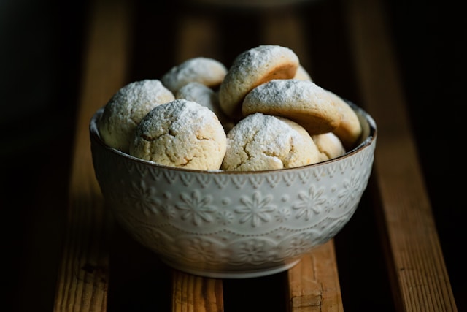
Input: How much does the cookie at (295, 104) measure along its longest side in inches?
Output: 1.9
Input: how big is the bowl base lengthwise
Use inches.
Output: 2.9
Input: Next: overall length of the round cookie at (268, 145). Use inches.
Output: 1.7
